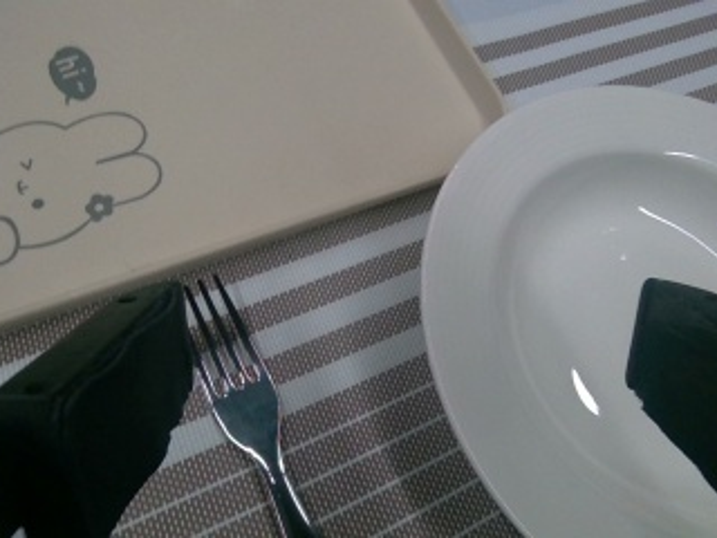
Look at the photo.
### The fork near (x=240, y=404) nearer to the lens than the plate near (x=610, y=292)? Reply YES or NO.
YES

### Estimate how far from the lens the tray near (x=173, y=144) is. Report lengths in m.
0.218 m

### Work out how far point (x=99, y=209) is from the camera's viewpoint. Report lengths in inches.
7.9 in

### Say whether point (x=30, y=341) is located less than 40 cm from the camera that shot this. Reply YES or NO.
YES

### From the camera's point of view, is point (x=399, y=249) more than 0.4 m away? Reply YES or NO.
NO

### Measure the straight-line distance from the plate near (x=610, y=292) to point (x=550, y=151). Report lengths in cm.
6.6 cm

